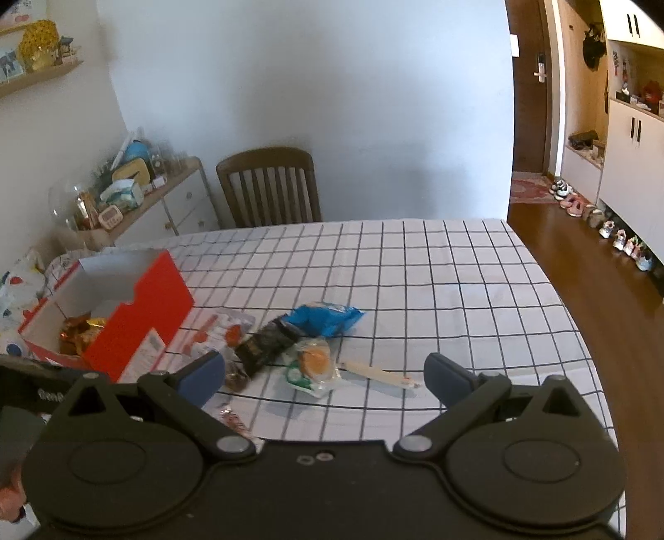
The camera's distance to the black grid at (436,266) comes out to 0.436 metres.
When the blue foil pouch at (324,317) and point (415,212) are compared by camera distance, the farther is point (415,212).
Point (418,414) appears at a camera distance of 0.270 metres.
The z-distance from the camera to the slatted wooden chair at (267,187) is 1.185 metres.
The scene depth at point (508,259) is 0.417 metres.
